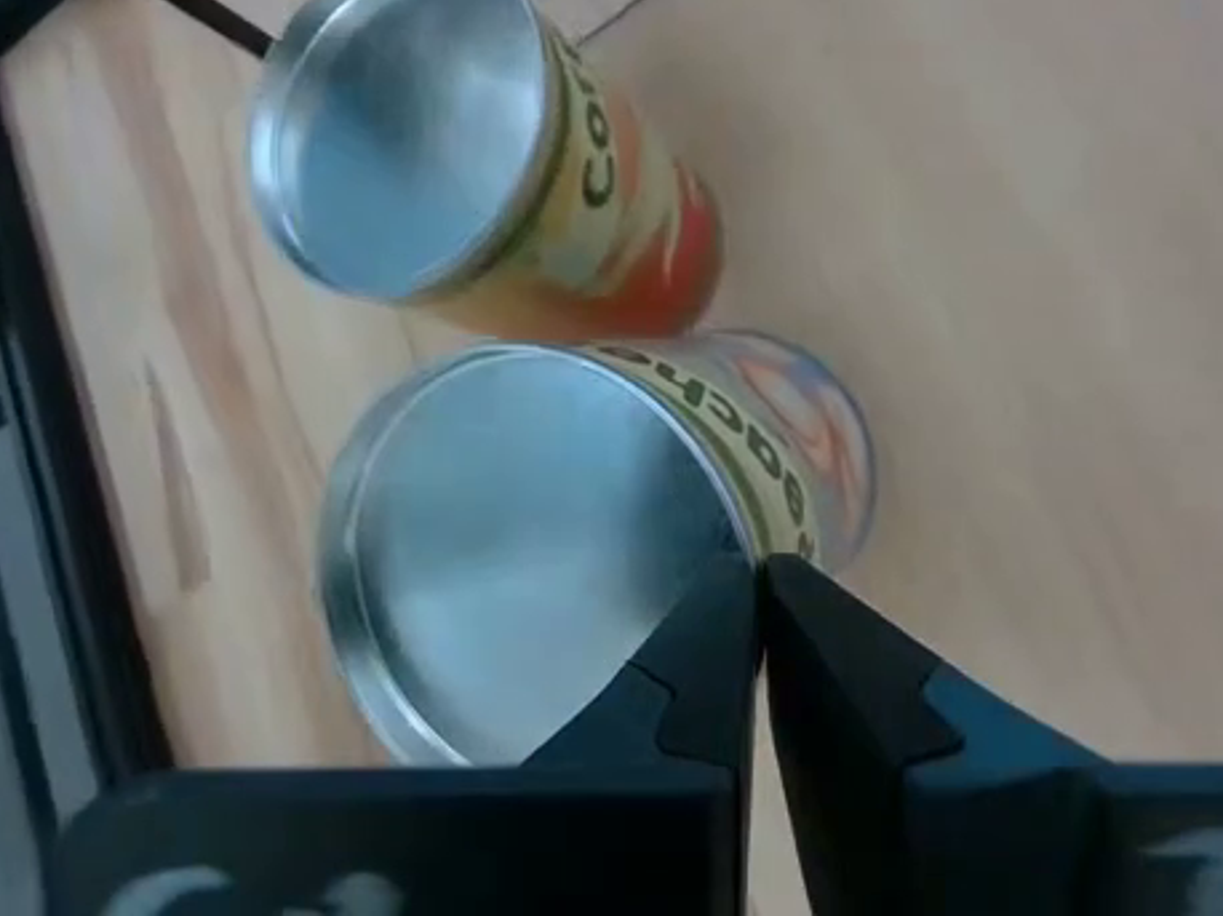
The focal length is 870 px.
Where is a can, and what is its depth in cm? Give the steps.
Pixel: (473, 193)
Edge pixels: (360, 292), (592, 71)
Size in the image = √((592 − 360)² + (292 − 71)²) = 320 px
True size ≈ 5.9 cm
Depth = focal length × true size ÷ size in the image = 870 × 5.9 ÷ 320 = 16.0 cm
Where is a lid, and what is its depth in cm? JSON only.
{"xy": [404, 89], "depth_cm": 15.5}
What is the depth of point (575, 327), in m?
0.191
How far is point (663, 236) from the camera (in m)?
0.195
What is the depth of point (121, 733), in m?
0.347
